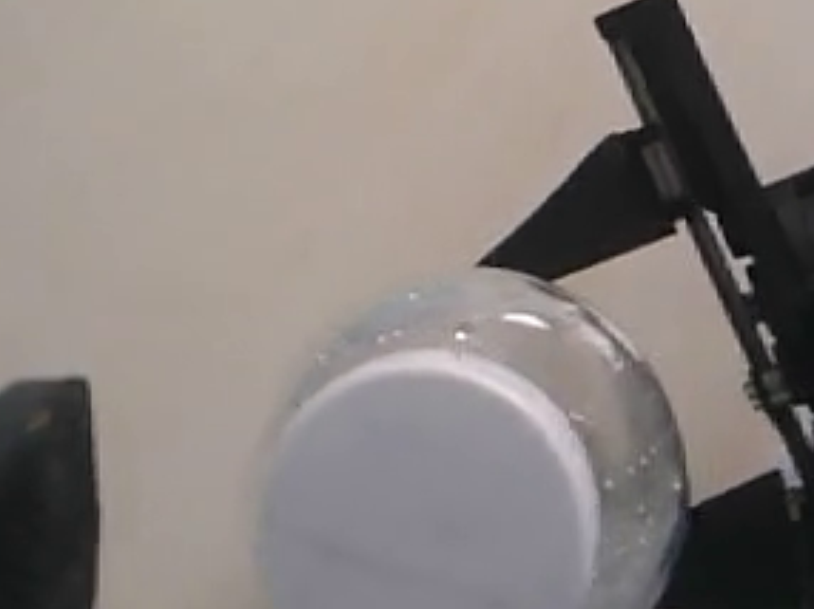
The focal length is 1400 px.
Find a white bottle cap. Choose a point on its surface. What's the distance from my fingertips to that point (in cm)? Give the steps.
Where the fingertips would meet: pixel (468, 490), depth ≈ 12.0 cm
White bottle cap: pixel (434, 505), depth ≈ 15.3 cm
Ahead = object depth - fingertip depth = 15.3 - 12.0 = 3.3 cm
Right of the fingertips ≈ -0.3 cm
Down from the fingertips ≈ 1.0 cm
Total distance = sqrt(ahead^2 + right^2 + down^2) = sqrt(3.3^2 + (-0.3)^2 + 1.0^2) = 3.5 cm
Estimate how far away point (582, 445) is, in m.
0.15
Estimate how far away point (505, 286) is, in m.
0.23
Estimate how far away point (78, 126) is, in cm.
45.9
